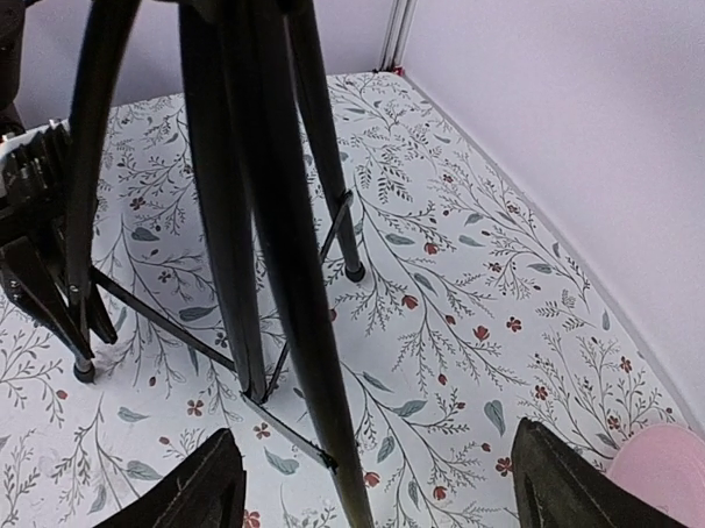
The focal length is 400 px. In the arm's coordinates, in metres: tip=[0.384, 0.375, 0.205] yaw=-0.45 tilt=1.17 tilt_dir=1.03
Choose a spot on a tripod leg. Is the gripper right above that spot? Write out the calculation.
Tripod leg: pixel (254, 36)
Where the gripper would land: (325, 504)
Offset right in the picture ≈ -0.036 m
Offset up in the picture ≈ 0.046 m
Picture right, in the arm's axes = (cos(yaw), sin(yaw)) = (cos(-0.45), sin(-0.45)) = (0.900, -0.435)
Picture up, in the arm's axes = (-sin(yaw), cos(yaw)) = (0.435, 0.900)
Move = offset right × picture right + offset up × picture up = -0.036 × (0.900, -0.435) + 0.046 × (0.435, 0.900) = (-0.012, 0.057) m
Goal = tip + move = (0.384, 0.375) + (-0.012, 0.057) = (0.372, 0.432) m
Length of the move = √((-0.012)² + 0.057²) = 0.058 m
Lined up (within 0.02 m)? 0.058 ≥ 0.02, so no
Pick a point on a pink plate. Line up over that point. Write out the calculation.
Pink plate: pixel (666, 464)
Where the gripper would land: (325, 504)
Offset right in the picture ≈ 0.328 m
Offset up in the picture ≈ -0.005 m (as if seen from straight overhead; perspective puts the point's pixel above the landing spot)
Picture right, in the arm's axes = (cos(yaw), sin(yaw)) = (cos(-0.45), sin(-0.45)) = (0.900, -0.435)
Picture up, in the arm's axes = (-sin(yaw), cos(yaw)) = (0.435, 0.900)
Move = offset right × picture right + offset up × picture up = 0.328 × (0.900, -0.435) + (-0.005) × (0.435, 0.900) = (0.293, -0.147) m
Goal = tip + move = (0.384, 0.375) + (0.293, -0.147) = (0.677, 0.228) m
Length of the move = √(0.293² + (-0.147)²) = 0.328 m
Lined up before the move (within 0.02 m)? 0.328 ≥ 0.02, so no
